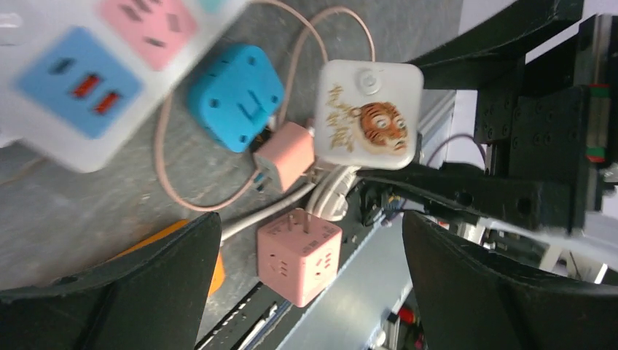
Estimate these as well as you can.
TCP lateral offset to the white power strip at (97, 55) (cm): left 8.7
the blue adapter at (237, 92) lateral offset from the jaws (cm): left 4.8
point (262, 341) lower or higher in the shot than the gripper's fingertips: lower
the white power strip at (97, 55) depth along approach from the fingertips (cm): 4.1
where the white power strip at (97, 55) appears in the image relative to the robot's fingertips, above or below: above
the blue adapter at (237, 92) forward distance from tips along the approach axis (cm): 9.5
